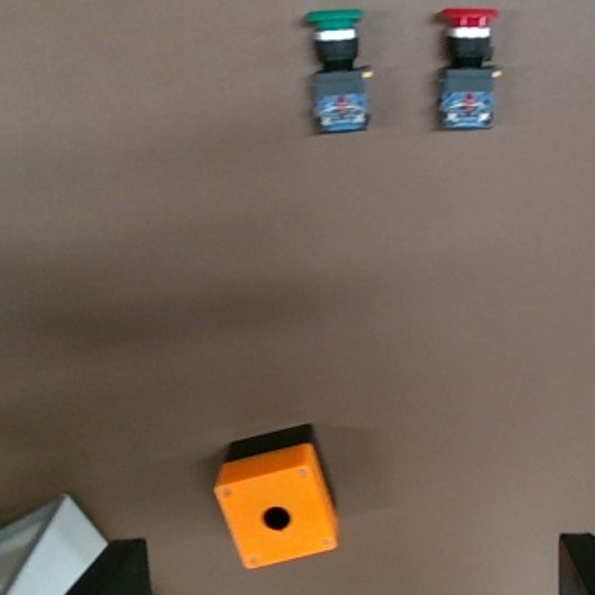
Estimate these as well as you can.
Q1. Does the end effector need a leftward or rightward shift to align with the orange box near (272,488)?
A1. Left

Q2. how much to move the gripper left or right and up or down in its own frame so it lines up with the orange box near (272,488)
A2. 3.2 in to the left and 4.9 in down

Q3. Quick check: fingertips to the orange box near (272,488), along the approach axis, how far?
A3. 13.4 in

